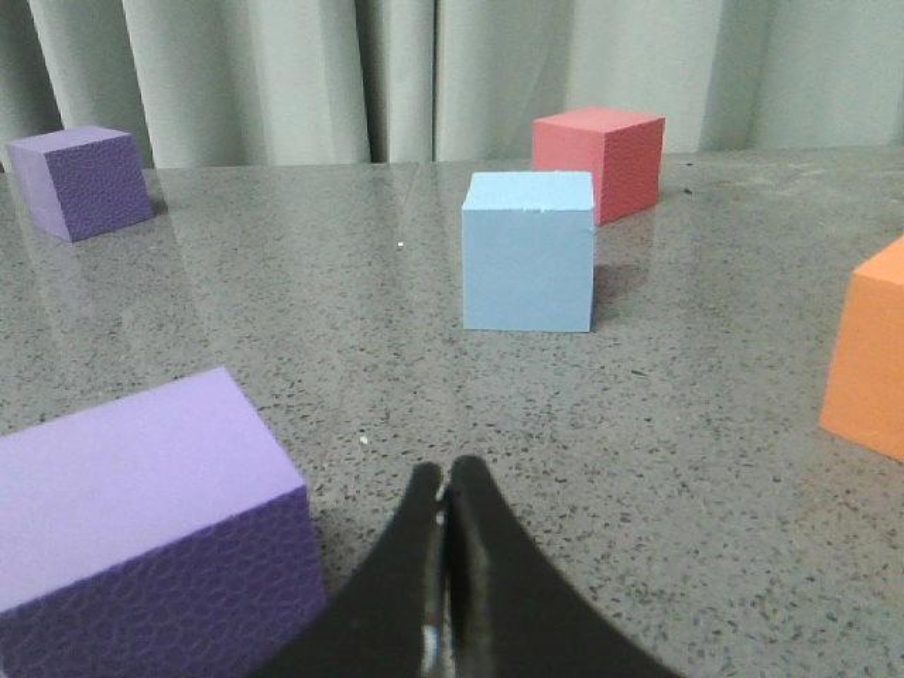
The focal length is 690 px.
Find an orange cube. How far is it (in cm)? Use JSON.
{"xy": [869, 349], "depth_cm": 23.2}
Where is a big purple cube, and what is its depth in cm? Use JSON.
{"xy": [149, 530], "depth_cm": 13.9}
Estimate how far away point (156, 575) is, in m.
0.14
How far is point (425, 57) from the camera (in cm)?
57.4
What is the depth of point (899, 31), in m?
0.56
